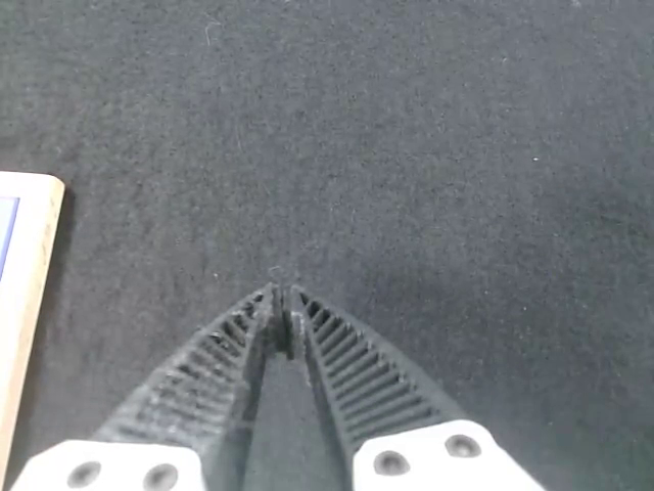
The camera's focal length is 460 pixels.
| distance from pixel [241, 361] to the black cloth at [409, 152] | 0.12 meters |
| closest to lens, the black cloth at [409, 152] or pixel [241, 361] | pixel [241, 361] |
| pixel [607, 187] depth (from camera) | 0.18 meters |
| camera-to-pixel [335, 391] distance | 0.09 meters |
| pixel [315, 113] distance from viewpoint | 0.19 meters |
